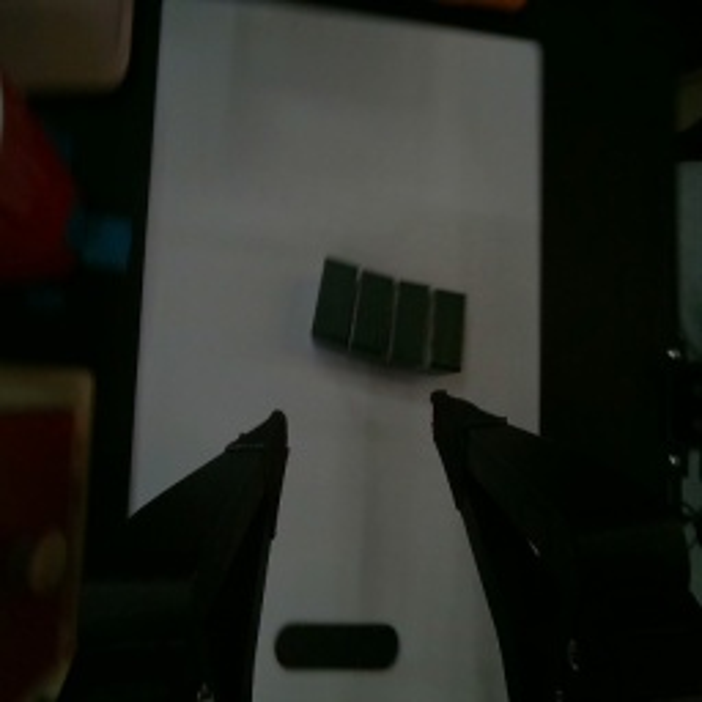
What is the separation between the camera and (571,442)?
0.278 meters

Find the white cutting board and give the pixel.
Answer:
(327, 165)

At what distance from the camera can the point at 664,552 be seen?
72mm

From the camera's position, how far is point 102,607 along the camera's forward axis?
2.70 inches

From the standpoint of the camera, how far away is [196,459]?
25.4cm

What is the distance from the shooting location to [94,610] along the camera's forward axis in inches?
2.70
